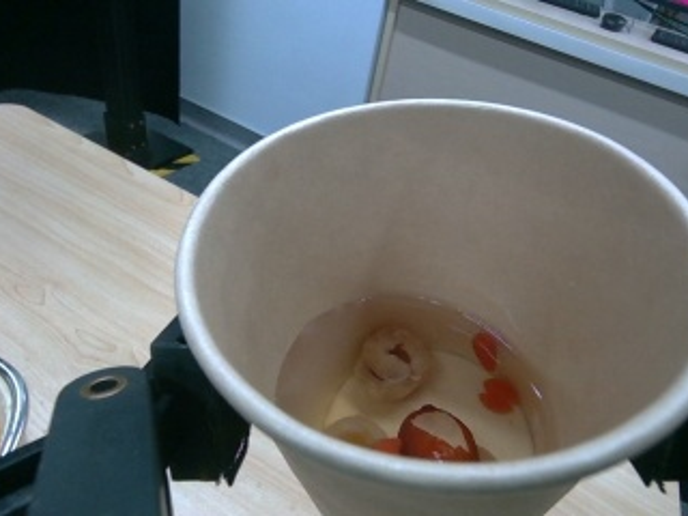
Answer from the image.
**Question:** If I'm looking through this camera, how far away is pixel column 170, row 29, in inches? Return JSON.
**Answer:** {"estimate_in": 59.7}

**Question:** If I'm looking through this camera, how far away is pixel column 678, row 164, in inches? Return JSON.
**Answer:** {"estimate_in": 44.4}

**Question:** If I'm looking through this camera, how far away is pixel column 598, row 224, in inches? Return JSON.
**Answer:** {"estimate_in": 3.5}

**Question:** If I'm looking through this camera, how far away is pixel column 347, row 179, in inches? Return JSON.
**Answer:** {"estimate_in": 4.5}

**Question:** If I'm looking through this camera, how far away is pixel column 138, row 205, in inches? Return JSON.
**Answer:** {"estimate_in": 19.1}

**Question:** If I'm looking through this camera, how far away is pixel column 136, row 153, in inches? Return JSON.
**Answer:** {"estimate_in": 64.3}

